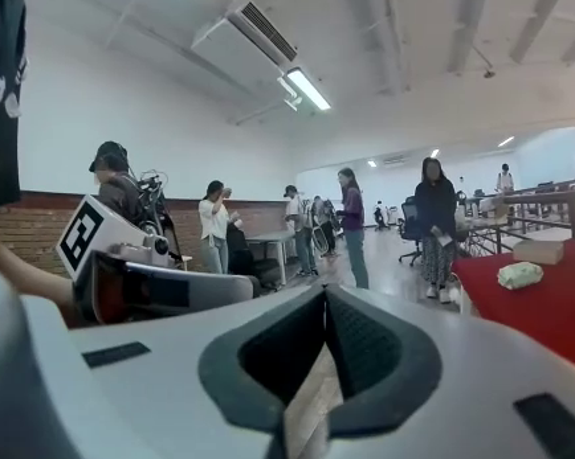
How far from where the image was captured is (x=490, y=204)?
4.651 ft

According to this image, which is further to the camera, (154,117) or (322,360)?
(154,117)

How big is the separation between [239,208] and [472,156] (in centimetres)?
607.9

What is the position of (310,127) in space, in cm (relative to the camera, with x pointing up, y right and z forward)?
(239.1, 49.9, 425.9)

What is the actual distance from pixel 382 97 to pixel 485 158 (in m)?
3.636

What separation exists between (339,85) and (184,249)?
373.8cm

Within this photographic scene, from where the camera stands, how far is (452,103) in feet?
8.336

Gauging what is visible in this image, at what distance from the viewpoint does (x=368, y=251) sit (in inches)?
185.51

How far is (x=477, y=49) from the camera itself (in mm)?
1408

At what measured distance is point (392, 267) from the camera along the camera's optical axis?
3199 mm

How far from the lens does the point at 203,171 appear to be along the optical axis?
281.2cm

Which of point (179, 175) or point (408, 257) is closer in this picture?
point (179, 175)

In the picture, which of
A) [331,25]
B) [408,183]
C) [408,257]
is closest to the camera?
[331,25]

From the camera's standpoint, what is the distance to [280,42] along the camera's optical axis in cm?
148.8

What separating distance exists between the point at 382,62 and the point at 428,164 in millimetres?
2213

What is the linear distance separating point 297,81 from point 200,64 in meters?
1.339

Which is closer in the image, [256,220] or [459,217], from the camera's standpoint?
[459,217]

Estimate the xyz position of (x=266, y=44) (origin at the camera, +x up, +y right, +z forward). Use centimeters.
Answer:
(182.3, -28.8, 148.6)

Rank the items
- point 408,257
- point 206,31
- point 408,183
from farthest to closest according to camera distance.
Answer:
point 408,183 → point 408,257 → point 206,31

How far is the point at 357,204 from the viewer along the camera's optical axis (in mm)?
2038

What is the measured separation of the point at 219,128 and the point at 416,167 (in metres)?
4.907

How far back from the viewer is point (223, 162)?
3.106 m

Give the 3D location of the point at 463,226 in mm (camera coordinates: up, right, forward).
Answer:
(-57, 1878, 1678)
